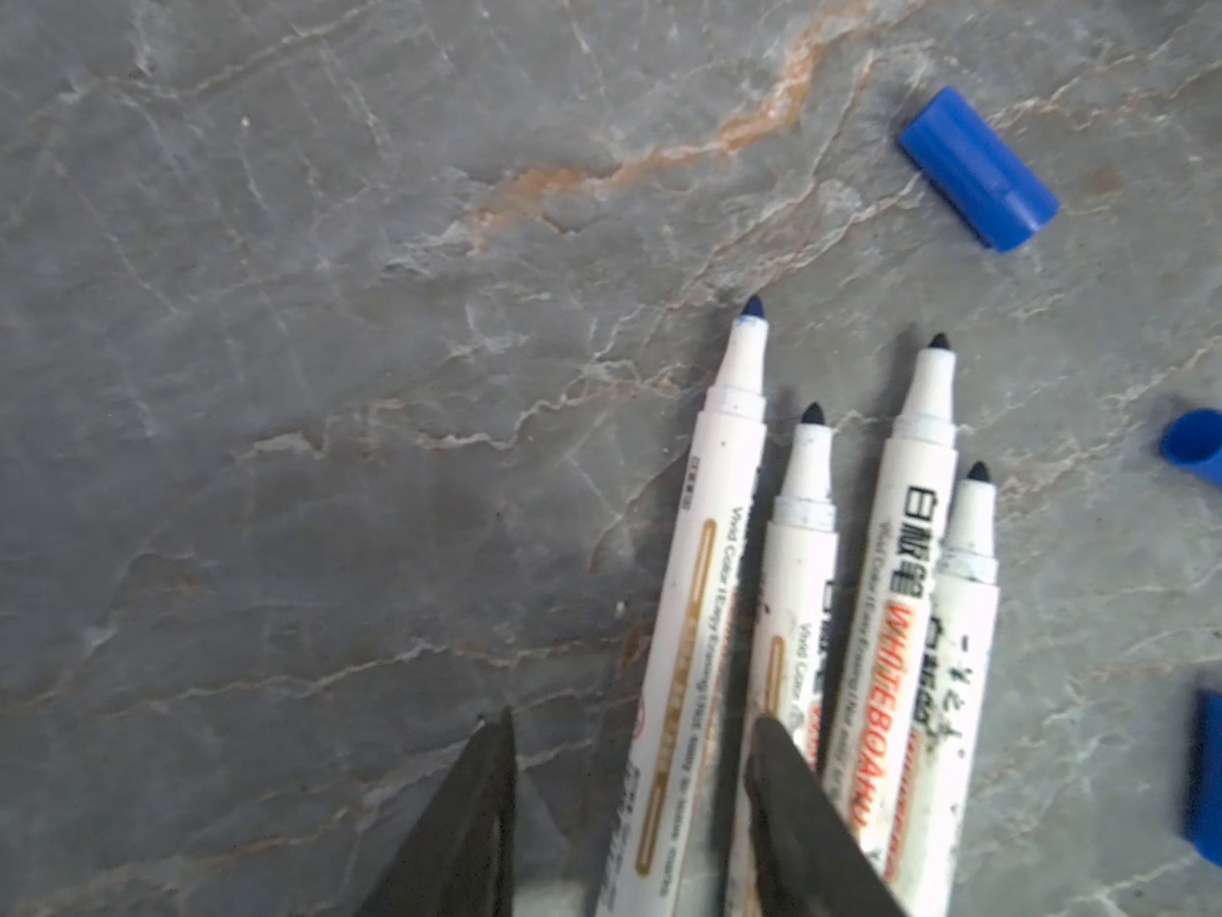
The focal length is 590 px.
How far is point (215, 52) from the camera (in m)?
0.109
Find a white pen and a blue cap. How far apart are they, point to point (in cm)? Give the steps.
White pen: pixel (707, 545), depth ≈ 10.9 cm
Blue cap: pixel (1001, 198), depth ≈ 12.4 cm
Gap across the image ≈ 9.2 cm
Depth gap = 12.4 − 10.9 = 1.5 cm
Straight-line distance = √(gap across the image² + depth gap²) = √(9.2² + 1.5²) = 9.3 cm
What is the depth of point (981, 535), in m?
0.121
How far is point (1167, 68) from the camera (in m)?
0.146
